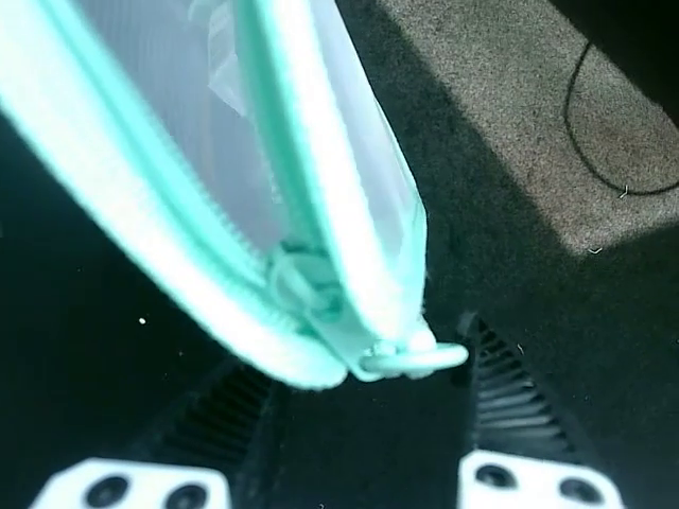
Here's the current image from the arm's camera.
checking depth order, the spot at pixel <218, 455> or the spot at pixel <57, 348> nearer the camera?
Checking the spot at pixel <218, 455> against the spot at pixel <57, 348>, the one with less depth is the spot at pixel <218, 455>.

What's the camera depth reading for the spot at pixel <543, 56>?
The spot at pixel <543, 56> sits 10.6 in from the camera.

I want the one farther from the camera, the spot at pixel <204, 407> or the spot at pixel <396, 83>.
Given the spot at pixel <204, 407> and the spot at pixel <396, 83>, the farther one from the lens is the spot at pixel <396, 83>.

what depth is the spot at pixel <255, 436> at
The range from the camera to the spot at pixel <255, 436> is 3.6 in.

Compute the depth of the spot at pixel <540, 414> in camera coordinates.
The spot at pixel <540, 414> is at a depth of 3.5 in.

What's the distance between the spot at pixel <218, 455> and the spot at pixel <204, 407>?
The Euclidean distance from the spot at pixel <218, 455> to the spot at pixel <204, 407> measures 0.5 in.

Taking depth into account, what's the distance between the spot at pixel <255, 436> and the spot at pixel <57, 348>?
The estimated distance from the spot at pixel <57, 348> to the spot at pixel <255, 436> is 8.1 in.

